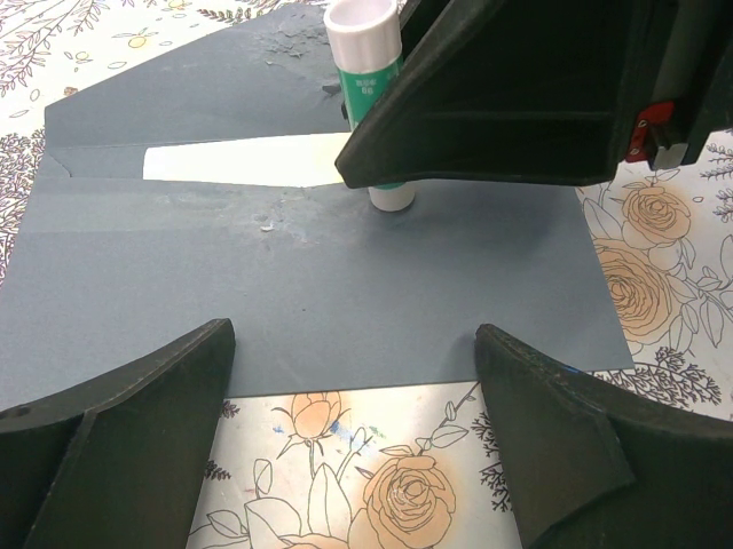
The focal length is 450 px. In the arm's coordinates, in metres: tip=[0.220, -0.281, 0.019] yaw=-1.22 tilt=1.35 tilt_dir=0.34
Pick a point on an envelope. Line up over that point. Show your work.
Envelope: pixel (341, 294)
Spot straight below the gripper: (353, 337)
Gap right in the image ≈ -0.004 m
Gap up in the image ≈ 0.016 m
Image right, in the arm's axes = (cos(yaw), sin(yaw)) = (cos(-1.22), sin(-1.22)) = (0.344, -0.939)
Image up, in the arm's axes = (-sin(yaw), cos(yaw)) = (0.939, 0.344)
Move = gap right × image right + gap up × image up = -0.004 × (0.344, -0.939) + 0.016 × (0.939, 0.344) = (0.014, 0.009) m
New position = tip + move = (0.220, -0.281) + (0.014, 0.009) = (0.234, -0.272) m
Distance to move = √(0.014² + 0.009²) = 0.017 m
Lined up to begin with (within 0.02 m)? 0.017 < 0.02, so yes
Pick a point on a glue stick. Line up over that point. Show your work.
Glue stick: pixel (362, 28)
Spot straight below the gripper: (353, 337)
Gap right in the image ≈ 0.000 m
Gap up in the image ≈ 0.055 m
Image right, in the arm's axes = (cos(yaw), sin(yaw)) = (cos(-1.22), sin(-1.22)) = (0.344, -0.939)
Image up, in the arm's axes = (-sin(yaw), cos(yaw)) = (0.939, 0.344)
Move = gap right × image right + gap up × image up = 0.000 × (0.344, -0.939) + 0.055 × (0.939, 0.344) = (0.052, 0.019) m
New position = tip + move = (0.220, -0.281) + (0.052, 0.019) = (0.272, -0.262) m
Distance to move = √(0.052² + 0.019²) = 0.055 m
Lined up to begin with (within 0.02 m)? 0.055 ≥ 0.02, so no
